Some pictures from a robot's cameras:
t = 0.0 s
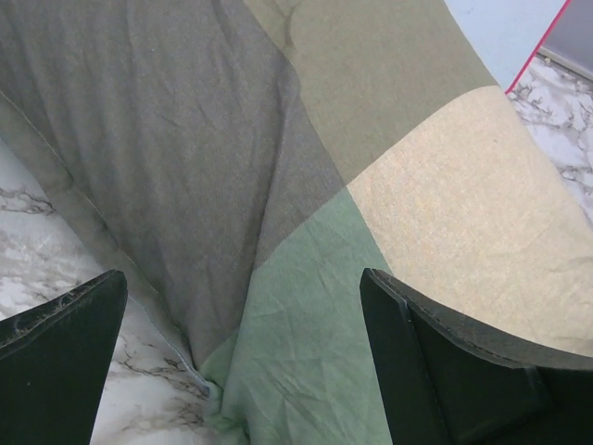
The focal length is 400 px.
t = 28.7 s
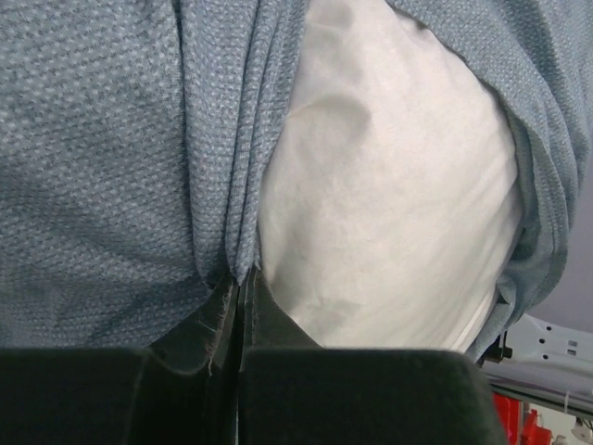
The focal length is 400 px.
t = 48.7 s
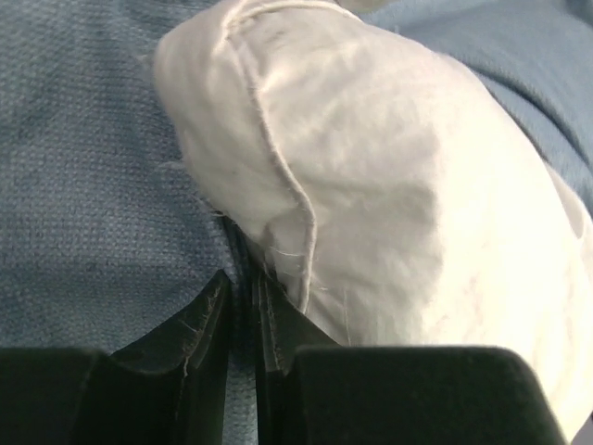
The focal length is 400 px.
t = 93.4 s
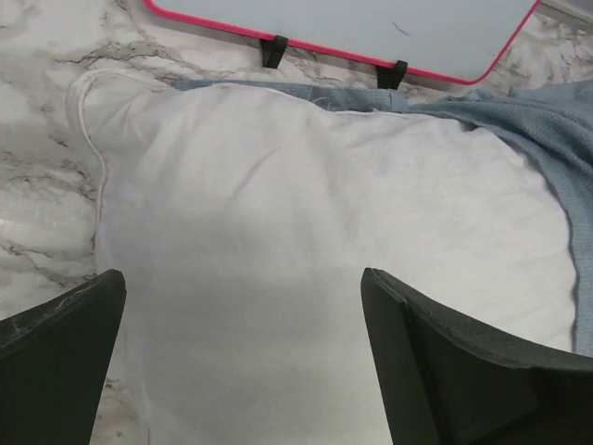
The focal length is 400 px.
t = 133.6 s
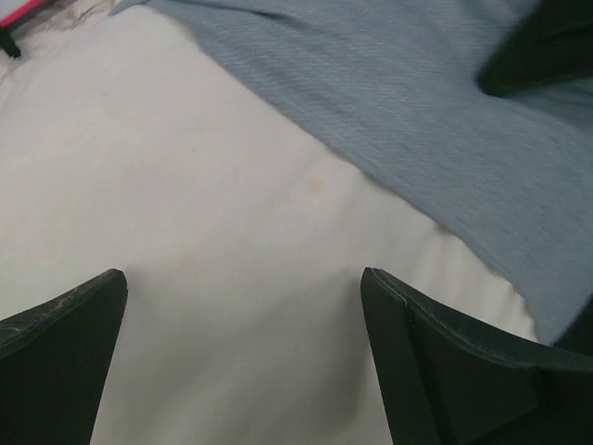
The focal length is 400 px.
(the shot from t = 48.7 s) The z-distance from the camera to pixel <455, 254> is 110 mm.
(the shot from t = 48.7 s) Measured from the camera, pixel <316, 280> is 114 mm away.
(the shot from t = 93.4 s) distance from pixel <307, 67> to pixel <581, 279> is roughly 319 mm
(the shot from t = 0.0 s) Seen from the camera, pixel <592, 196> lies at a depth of 726 mm.
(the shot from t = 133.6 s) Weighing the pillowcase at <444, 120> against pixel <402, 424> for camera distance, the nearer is pixel <402, 424>.
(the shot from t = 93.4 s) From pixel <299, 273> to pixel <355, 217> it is 42 mm.
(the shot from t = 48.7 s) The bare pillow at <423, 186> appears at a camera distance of 107 mm.
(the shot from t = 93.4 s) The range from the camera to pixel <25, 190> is 305 mm.
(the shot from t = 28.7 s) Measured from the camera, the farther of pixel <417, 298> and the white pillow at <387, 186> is pixel <417, 298>.
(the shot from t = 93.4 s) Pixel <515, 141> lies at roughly 296 mm from the camera.
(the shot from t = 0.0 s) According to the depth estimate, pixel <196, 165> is 257 mm from the camera.
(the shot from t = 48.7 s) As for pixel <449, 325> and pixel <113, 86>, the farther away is pixel <113, 86>.
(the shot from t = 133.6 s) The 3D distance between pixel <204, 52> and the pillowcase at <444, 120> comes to 114 mm.
